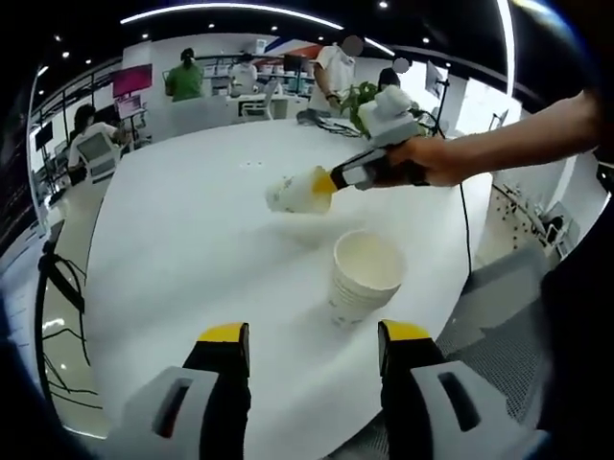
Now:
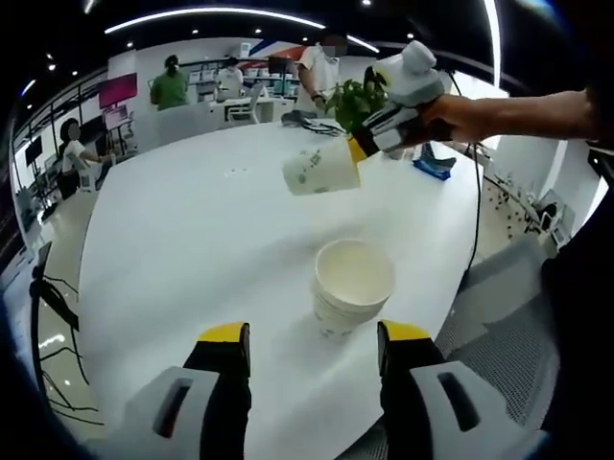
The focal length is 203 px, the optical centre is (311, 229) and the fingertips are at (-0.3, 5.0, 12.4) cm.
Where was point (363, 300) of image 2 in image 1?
[377, 285]
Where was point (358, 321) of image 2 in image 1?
[370, 308]
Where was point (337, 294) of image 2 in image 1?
[354, 279]
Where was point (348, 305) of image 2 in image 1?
[364, 288]
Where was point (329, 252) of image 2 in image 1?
[346, 241]
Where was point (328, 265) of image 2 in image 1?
[347, 252]
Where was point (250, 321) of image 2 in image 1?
[253, 317]
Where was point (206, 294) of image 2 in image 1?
[215, 282]
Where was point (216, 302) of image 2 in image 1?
[225, 290]
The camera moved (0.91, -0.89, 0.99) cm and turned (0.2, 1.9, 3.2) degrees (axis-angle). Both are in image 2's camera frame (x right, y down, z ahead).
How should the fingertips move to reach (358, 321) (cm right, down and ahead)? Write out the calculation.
Match in image 1: (370, 308)
Lens distortion: too large to triangulate
Estimated depth: about 16.9 cm
Right of the camera: about 4.3 cm
Down from the camera: about 8.5 cm
Offset = (right, down, depth) - fingertips = (4.3, 8.5, 16.9) - (-0.3, 5.0, 12.4) = (4.6, 3.5, 4.5) cm
Is that point where the fingertips would close? no
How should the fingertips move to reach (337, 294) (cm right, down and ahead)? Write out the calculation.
Match in image 1: (354, 279)
Lens distortion: too large to triangulate
Estimated depth: about 16.4 cm
Right of the camera: about 2.2 cm
Down from the camera: about 5.5 cm
Offset = (right, down, depth) - fingertips = (2.2, 5.5, 16.4) - (-0.3, 5.0, 12.4) = (2.5, 0.5, 4.0) cm
Is that point where the fingertips would close? no
